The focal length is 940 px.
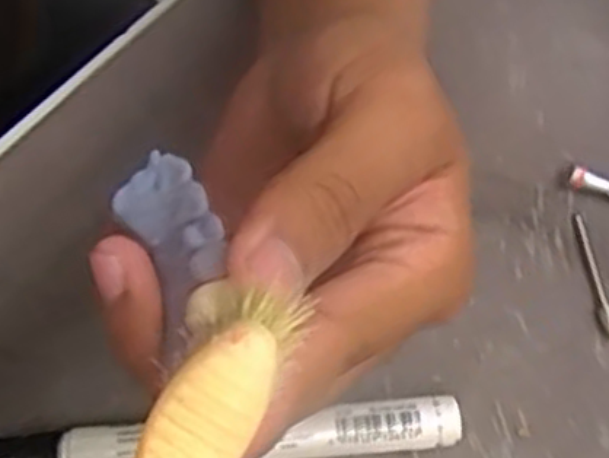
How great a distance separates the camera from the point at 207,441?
0.398 ft

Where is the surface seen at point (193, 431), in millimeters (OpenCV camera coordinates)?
(-15, 26, 121)

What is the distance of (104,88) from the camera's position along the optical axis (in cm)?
33.7

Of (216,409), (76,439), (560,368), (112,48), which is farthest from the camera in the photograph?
(112,48)

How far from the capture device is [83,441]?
272 mm

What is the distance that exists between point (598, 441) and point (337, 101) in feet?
0.508

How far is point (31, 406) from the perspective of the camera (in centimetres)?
28.7

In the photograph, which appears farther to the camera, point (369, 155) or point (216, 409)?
point (369, 155)

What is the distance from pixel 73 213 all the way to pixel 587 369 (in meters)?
0.179

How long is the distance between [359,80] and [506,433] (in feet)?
0.461

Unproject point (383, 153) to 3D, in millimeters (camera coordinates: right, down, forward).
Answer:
(17, -16, 198)

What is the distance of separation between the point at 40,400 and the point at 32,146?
0.093 meters

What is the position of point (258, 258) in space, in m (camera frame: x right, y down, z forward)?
(-0.009, 0.006, 0.178)

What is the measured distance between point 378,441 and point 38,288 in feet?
0.401

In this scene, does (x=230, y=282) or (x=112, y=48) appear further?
(x=112, y=48)

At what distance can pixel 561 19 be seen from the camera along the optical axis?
0.357 meters

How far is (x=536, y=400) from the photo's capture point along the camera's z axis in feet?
0.982

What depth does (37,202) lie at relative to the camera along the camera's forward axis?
1.055 ft

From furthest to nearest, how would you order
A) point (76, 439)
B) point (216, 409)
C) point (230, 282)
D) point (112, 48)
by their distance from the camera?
point (112, 48) → point (76, 439) → point (230, 282) → point (216, 409)

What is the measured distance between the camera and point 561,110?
342 millimetres

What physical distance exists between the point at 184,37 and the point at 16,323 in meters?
0.118

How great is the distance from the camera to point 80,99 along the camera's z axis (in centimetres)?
33.5

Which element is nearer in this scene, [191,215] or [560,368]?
[191,215]
